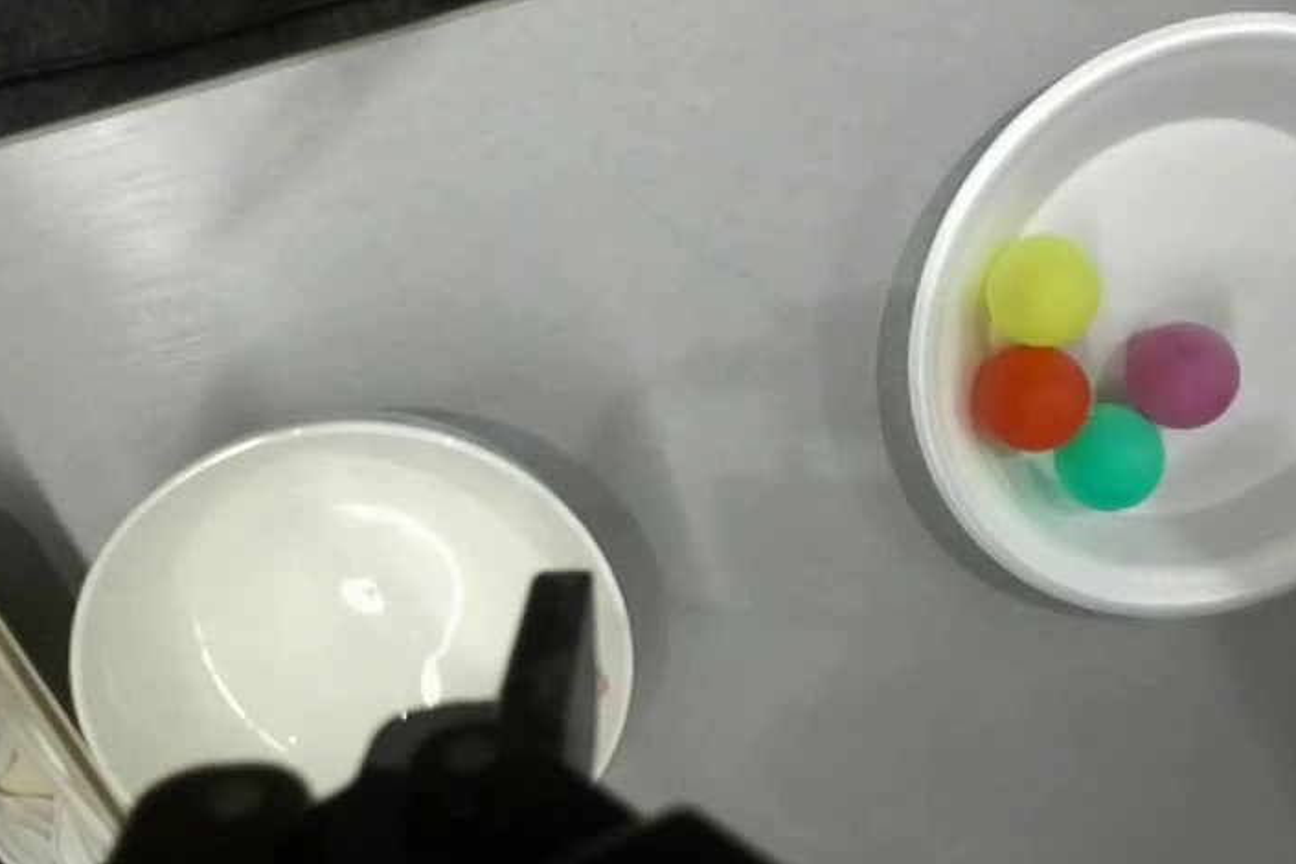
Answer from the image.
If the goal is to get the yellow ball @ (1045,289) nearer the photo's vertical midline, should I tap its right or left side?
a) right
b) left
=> a) right
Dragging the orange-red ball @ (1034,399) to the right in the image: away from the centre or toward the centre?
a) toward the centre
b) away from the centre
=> b) away from the centre
